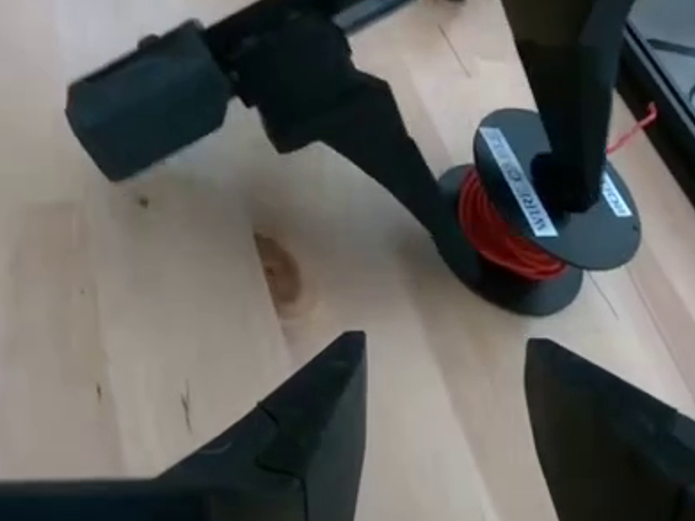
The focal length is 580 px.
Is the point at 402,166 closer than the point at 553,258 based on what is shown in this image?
Yes

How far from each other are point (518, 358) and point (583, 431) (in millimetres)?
111

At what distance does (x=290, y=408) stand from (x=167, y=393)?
0.078 meters

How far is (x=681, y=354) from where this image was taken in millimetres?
216

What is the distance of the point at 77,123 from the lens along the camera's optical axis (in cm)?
12.1

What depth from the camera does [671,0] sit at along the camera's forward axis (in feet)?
8.167

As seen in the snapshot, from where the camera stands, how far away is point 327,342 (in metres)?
0.165

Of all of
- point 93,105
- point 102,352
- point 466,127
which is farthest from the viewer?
point 466,127

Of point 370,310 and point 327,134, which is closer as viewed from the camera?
point 327,134

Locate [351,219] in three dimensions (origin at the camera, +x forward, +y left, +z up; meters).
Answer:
(0.191, -0.002, 0.013)

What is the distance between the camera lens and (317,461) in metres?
0.064

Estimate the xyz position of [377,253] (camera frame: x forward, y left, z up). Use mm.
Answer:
(188, -10, 2)

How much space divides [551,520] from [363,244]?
0.100 m

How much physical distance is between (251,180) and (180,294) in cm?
4.6

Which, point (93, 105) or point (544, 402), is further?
point (93, 105)

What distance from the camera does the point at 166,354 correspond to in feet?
0.482

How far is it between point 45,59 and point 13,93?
0.056 feet

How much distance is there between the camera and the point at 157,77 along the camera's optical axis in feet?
0.402

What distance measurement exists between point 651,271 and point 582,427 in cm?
18.7

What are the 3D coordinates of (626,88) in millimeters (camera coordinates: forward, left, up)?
(303, -153, 95)

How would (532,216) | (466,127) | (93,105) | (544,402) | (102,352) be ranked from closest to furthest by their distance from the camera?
(544,402) < (93,105) < (102,352) < (532,216) < (466,127)

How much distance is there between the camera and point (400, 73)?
242 mm

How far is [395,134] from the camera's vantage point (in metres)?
0.144
